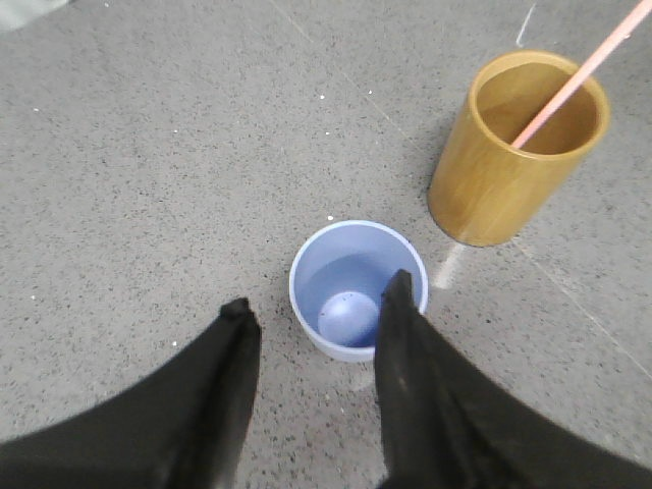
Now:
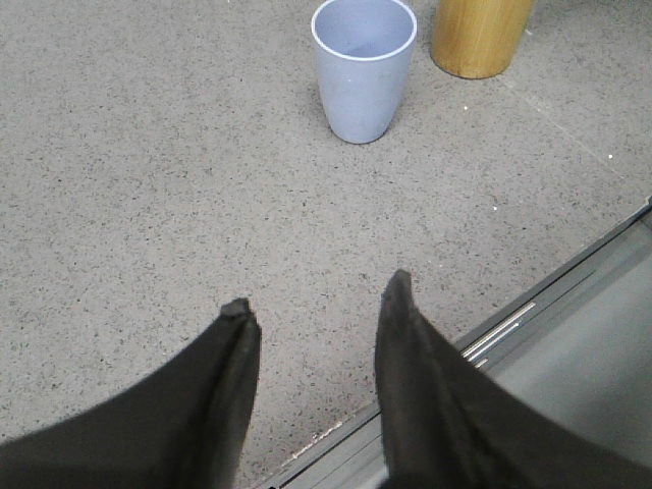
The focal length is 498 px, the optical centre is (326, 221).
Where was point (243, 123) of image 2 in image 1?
hidden
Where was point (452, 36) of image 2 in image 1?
[461, 212]
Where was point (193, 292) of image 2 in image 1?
out of view
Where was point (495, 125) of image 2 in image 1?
[515, 318]
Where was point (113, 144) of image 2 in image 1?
[49, 376]
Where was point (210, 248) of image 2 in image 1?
out of view
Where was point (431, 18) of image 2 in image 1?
[427, 148]
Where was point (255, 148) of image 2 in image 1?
hidden
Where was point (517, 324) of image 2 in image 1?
out of view
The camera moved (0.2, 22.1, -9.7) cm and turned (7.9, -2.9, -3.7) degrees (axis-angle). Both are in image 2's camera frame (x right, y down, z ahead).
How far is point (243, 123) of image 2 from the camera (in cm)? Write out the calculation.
Same point in image 1: hidden, so can't triangulate
Depth by eye ≈ 46.5 cm
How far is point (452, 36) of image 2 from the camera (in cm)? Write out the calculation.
Same point in image 1: (461, 212)
Lens distortion: small
With the camera's turn undone = (461, 212) rotated by (-7.9, 2.9, 3.7) degrees = (488, 291)
Disparity in y = 291 - 36 = 255 px
Pixels from centre = 291 - 221 = 70 px
Depth = (focal length * move down - pixels from centre * move ahead) / disparity = (498 * 22.1 - 70 * (-9.7)) / 255 = (11005.8 - (-679)) / 255 = 11684.8 / 255 = 45.8 cm
